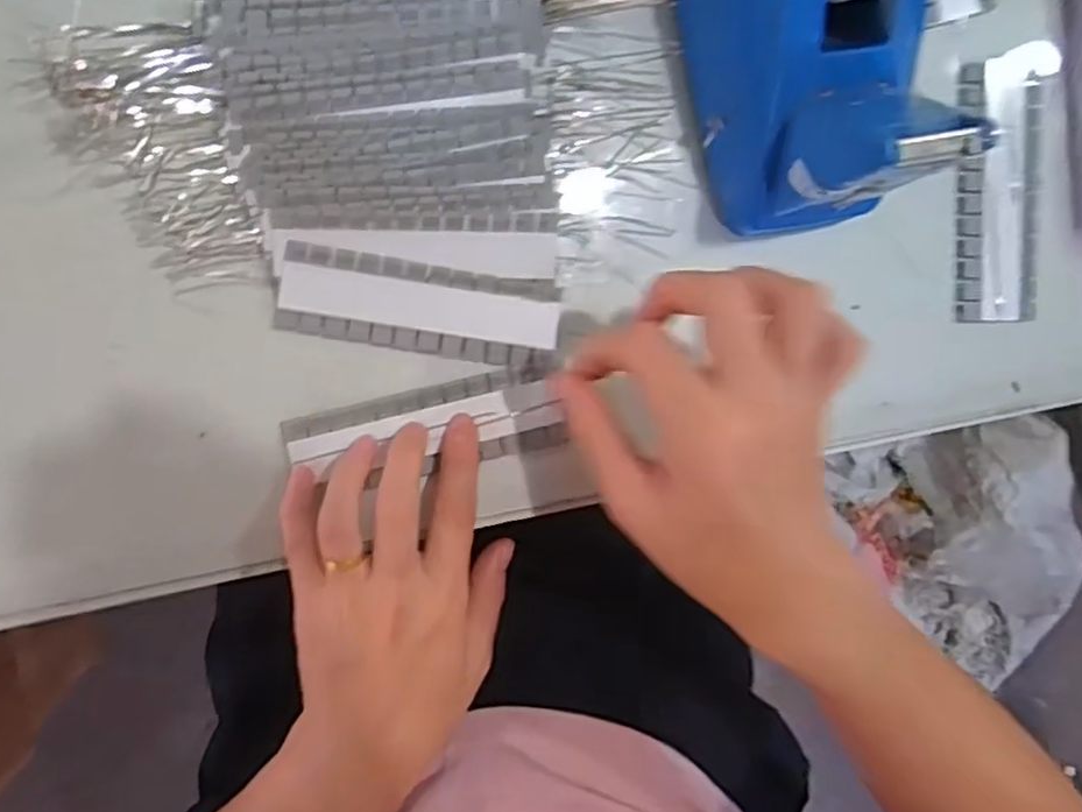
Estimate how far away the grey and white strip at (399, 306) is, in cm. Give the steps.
Edges: (271, 276), (560, 321)
Real size ≈ 13.2 cm
Apparent size = √((560 − 271)² + (321 − 276)²) = 292 px
Focal length ≈ 770 px
Depth = focal length × real size / apparent size = 770 × 13.2 / 292 = 34.8 cm
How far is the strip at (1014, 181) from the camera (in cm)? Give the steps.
Edges: (1012, 48), (1005, 324)
Real size ≈ 13.3 cm
Apparent size = √((1012 − 1005)² + (324 − 48)²) = 276 px
Depth = focal length × real size / apparent size = 770 × 13.3 / 276 = 37.1 cm
